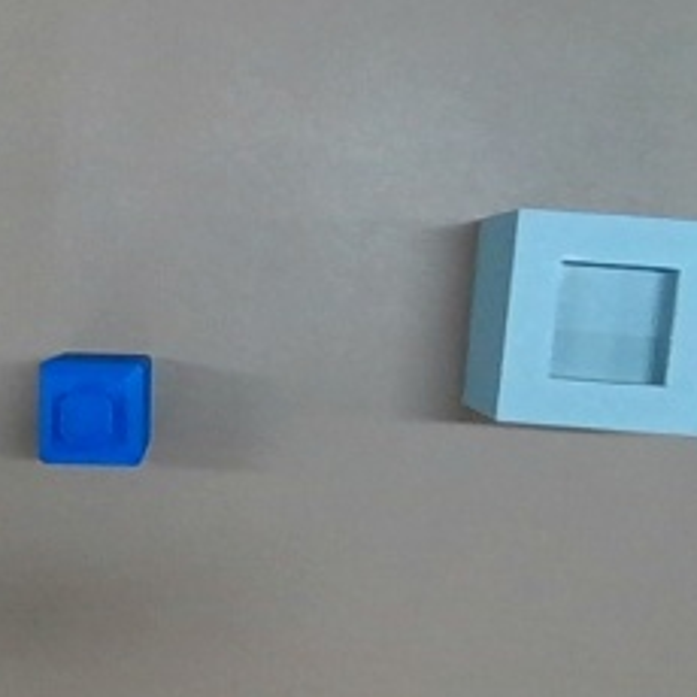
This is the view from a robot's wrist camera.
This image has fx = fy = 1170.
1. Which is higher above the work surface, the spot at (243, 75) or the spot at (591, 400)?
Of the spot at (243, 75) and the spot at (591, 400), the spot at (591, 400) is higher.
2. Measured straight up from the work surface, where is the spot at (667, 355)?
Relative to the work surface, the height of the spot at (667, 355) is 7.6 centimetres.
